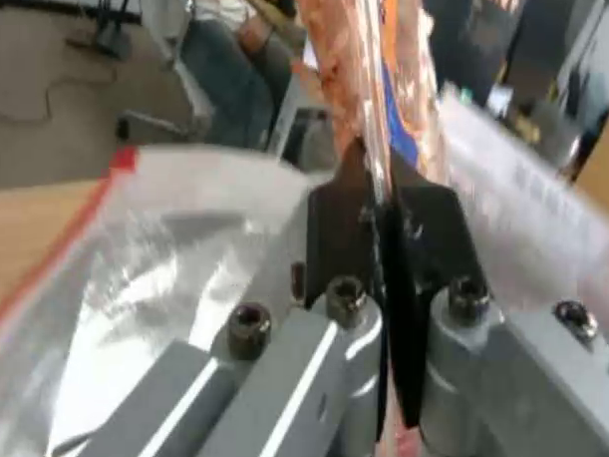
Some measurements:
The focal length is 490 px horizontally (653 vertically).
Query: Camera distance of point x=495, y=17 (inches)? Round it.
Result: 50 inches.
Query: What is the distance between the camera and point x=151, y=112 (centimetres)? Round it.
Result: 244 centimetres.
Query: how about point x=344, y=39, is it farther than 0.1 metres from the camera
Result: Yes.
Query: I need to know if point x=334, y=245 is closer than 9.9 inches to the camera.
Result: Yes.
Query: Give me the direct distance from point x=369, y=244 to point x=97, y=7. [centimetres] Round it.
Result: 309 centimetres.
